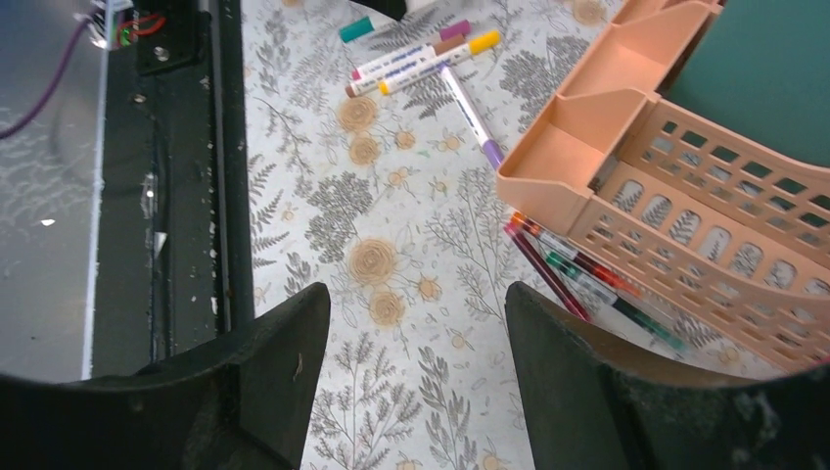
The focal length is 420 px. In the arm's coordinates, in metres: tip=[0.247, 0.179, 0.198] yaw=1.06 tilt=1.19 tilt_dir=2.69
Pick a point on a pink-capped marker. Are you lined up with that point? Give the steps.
Pink-capped marker: at (422, 51)
Going straight down, the gripper lands at: (457, 337)
Offset right in the picture: about -0.024 m
Offset up in the picture: about 0.265 m
Picture right, in the arm's axes = (cos(yaw), sin(yaw)) = (cos(1.06), sin(1.06)) = (0.489, 0.872)
Picture up, in the arm's axes = (-sin(yaw), cos(yaw)) = (-0.872, 0.489)
Move = offset right * picture right + offset up * picture up = -0.024 * (0.489, 0.872) + 0.265 * (-0.872, 0.489) = (-0.243, 0.109) m
Target = tip + move = (0.247, 0.179) + (-0.243, 0.109) = (0.004, 0.288) m
Distance to move = sqrt((-0.243)^2 + 0.109^2) = 0.266 m
Lined up (within 0.02 m)? 0.266 >= 0.02, so no
